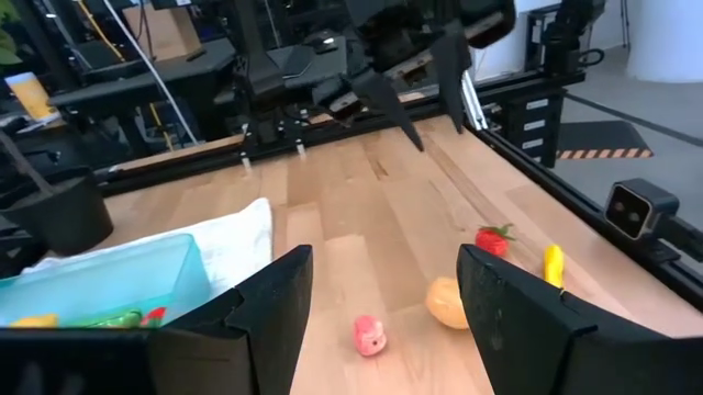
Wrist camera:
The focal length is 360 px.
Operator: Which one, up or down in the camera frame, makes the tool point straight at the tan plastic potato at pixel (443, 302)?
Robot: down
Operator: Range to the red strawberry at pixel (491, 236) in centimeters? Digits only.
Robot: 34.8
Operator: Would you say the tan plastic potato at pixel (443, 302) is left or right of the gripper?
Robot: right
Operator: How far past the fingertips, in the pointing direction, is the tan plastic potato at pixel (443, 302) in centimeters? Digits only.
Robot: 14.6
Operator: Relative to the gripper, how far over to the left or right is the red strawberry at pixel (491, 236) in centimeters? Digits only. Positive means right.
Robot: 12.3
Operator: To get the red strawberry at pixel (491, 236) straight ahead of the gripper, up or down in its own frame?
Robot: down
